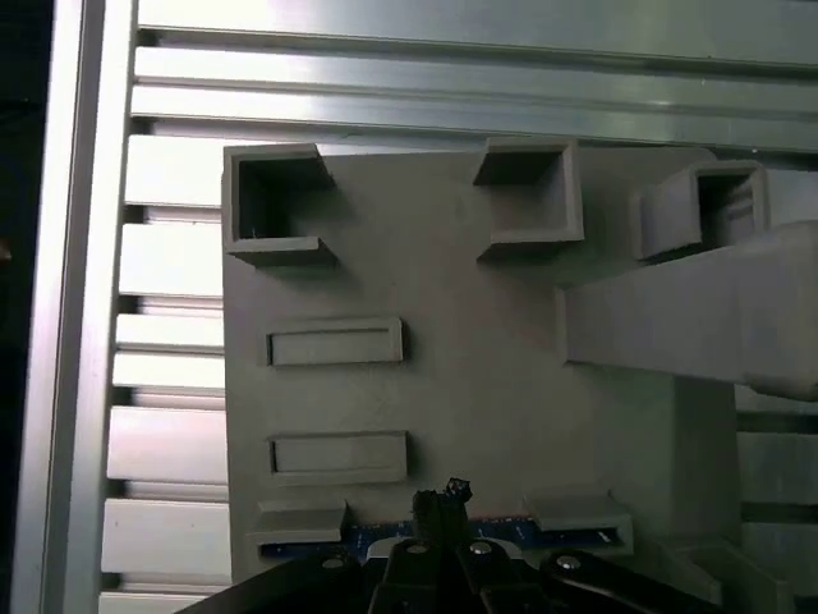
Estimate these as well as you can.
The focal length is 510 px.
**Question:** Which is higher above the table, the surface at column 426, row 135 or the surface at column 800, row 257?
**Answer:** surface at column 800, row 257

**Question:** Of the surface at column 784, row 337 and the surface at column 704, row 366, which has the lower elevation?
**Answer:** surface at column 704, row 366

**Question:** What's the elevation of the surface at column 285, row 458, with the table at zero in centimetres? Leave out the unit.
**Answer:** 1.7

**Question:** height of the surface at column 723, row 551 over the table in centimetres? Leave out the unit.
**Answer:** 1.7

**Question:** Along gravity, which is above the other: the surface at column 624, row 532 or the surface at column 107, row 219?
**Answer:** surface at column 624, row 532

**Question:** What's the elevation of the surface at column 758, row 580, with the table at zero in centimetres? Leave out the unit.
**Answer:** 3.5

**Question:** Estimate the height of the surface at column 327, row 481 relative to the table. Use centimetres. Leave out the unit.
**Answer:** 1.9

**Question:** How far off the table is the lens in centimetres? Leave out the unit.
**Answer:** 22.1

